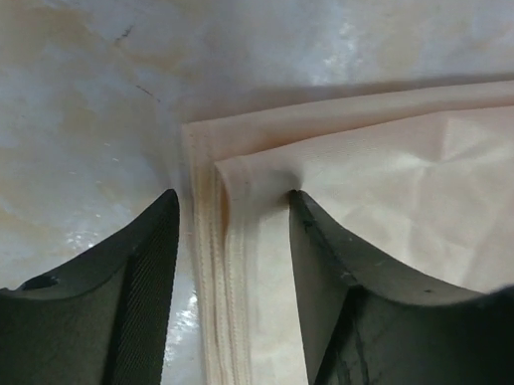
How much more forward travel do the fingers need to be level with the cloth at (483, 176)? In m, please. 0.016 metres ahead.
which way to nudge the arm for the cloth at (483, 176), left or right Right for the cloth at (483, 176).
